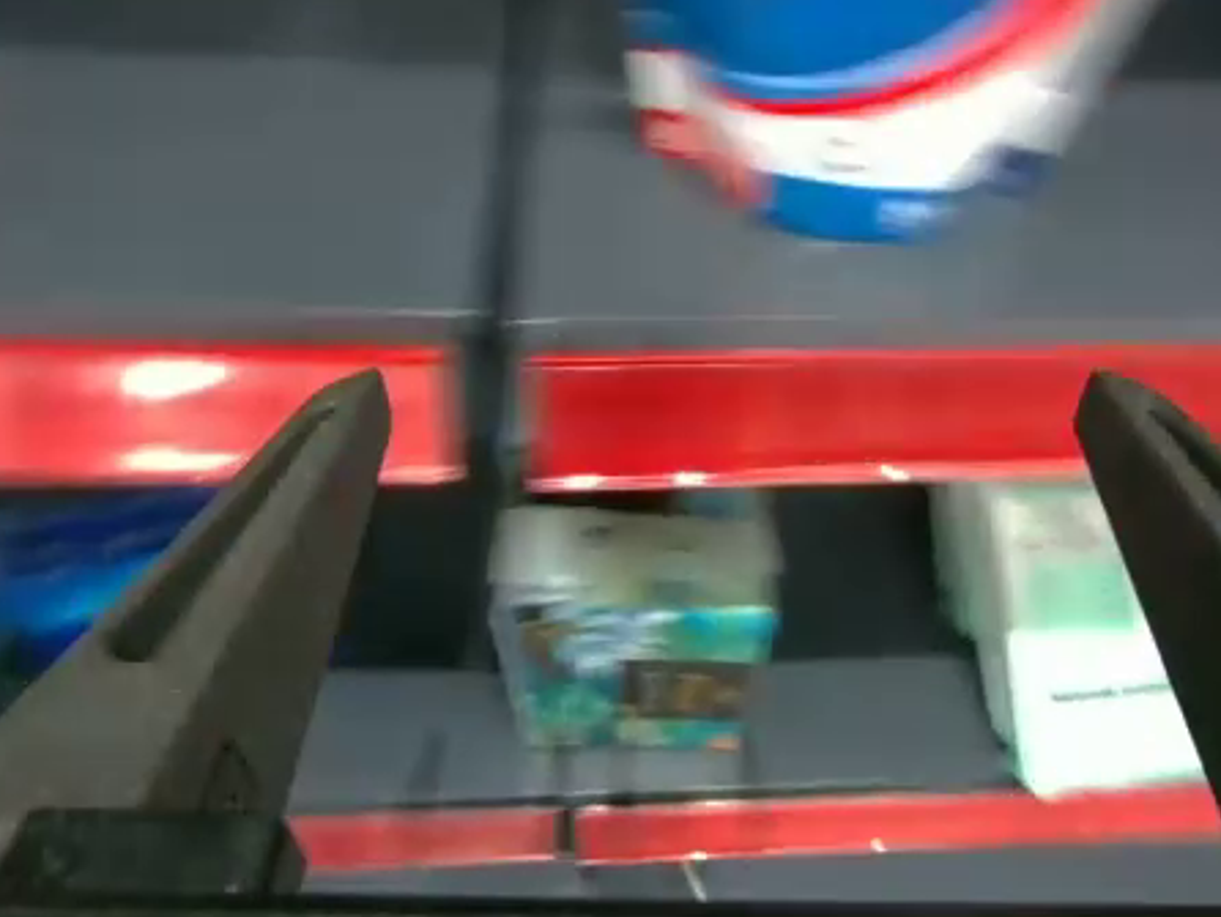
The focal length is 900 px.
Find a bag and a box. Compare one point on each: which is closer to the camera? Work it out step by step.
Bag: pixel (882, 78), depth ≈ 23.4 cm
Box: pixel (631, 625), depth ≈ 42.7 cm
Compare the depths: 23.4 < 42.7
Closer to the camera: bag
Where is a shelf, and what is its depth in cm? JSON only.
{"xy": [143, 187], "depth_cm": 26.9}
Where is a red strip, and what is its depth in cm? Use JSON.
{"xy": [882, 420], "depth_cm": 25.7}
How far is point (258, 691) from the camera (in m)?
0.085
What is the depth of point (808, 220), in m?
0.268
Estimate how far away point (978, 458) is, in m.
0.265
